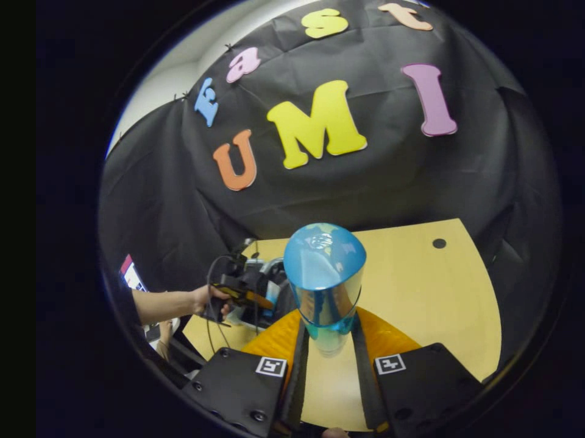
Is the spot at column 495, row 202 at less than 20cm from the camera? Return a boolean.
False
Say how far the spot at column 466, row 122 is from the spot at column 398, row 149.
32.8cm.
Range to the spot at column 398, row 149?
55.2cm.
From the camera, how far is the spot at column 472, row 289?
30.2cm.
Ranking the spot at column 414, row 317 and the spot at column 343, row 264 by distance from the camera, which comes out farther?
The spot at column 414, row 317.
Estimate the true distance between the spot at column 343, row 264 and the spot at column 414, row 317.
46.0cm.
